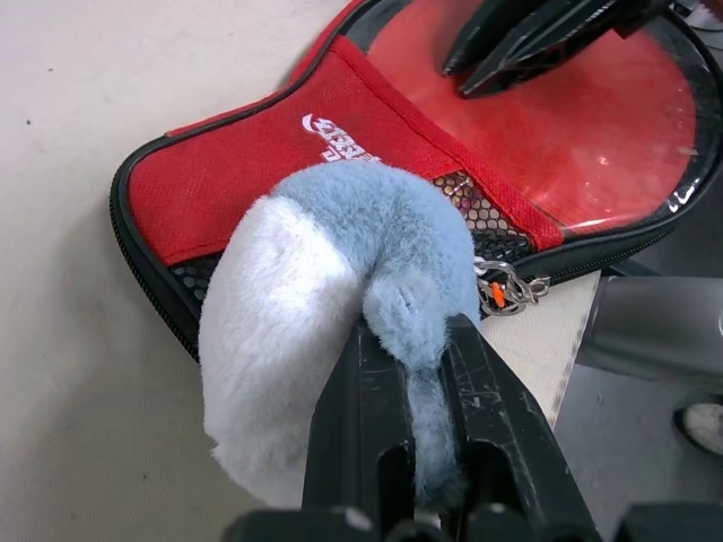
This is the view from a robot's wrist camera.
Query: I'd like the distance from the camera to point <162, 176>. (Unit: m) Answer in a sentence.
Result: The distance from the camera to point <162, 176> is 0.15 m.
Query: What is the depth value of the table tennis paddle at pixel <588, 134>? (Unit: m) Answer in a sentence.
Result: In this image, the depth of the table tennis paddle at pixel <588, 134> is roughly 0.18 m.
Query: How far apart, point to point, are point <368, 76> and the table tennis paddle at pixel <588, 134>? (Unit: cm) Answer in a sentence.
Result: The segment joining point <368, 76> and the table tennis paddle at pixel <588, 134> has a length of 9 cm.
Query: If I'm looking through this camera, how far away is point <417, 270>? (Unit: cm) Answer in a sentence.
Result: In this image, the depth of point <417, 270> is roughly 9 cm.
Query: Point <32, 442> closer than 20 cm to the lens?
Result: yes
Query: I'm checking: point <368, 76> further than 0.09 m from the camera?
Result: yes
